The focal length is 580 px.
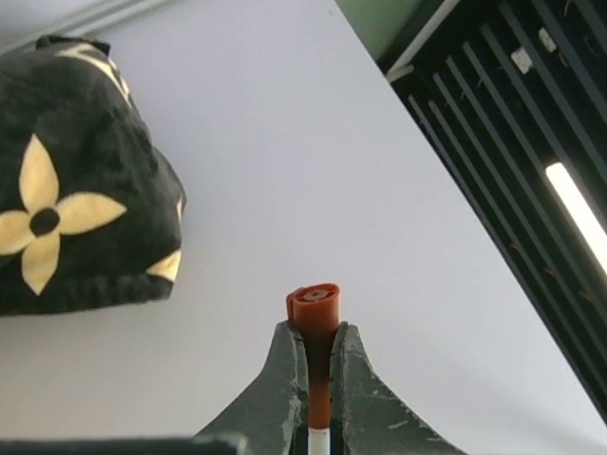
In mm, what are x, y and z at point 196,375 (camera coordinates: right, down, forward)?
(-150, 209, 803)

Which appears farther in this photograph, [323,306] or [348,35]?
[348,35]

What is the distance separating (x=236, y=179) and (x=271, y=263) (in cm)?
13.5

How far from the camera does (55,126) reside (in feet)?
2.130

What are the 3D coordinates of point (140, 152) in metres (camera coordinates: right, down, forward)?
(-0.195, -0.088, 0.702)

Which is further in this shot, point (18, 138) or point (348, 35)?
point (348, 35)

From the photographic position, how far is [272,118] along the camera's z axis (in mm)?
896

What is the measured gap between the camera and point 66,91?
0.676 m

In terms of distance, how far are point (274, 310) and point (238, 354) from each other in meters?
0.082

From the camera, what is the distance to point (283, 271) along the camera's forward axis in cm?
85.4

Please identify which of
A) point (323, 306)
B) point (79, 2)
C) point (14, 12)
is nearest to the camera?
point (323, 306)

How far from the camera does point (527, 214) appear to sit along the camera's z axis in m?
2.715

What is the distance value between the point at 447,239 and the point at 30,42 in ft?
2.256

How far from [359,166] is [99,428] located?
0.535m

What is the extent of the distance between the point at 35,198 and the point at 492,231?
8.915 feet

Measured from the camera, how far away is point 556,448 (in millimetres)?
886

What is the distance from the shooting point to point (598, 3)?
1911mm

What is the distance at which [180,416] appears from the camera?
0.788 m

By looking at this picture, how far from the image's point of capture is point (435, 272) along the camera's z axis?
35.45 inches

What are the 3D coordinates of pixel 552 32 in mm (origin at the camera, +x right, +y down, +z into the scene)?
(899, -699, 2078)

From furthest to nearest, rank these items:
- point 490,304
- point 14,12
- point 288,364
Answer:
point 490,304
point 14,12
point 288,364

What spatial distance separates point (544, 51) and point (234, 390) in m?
1.934
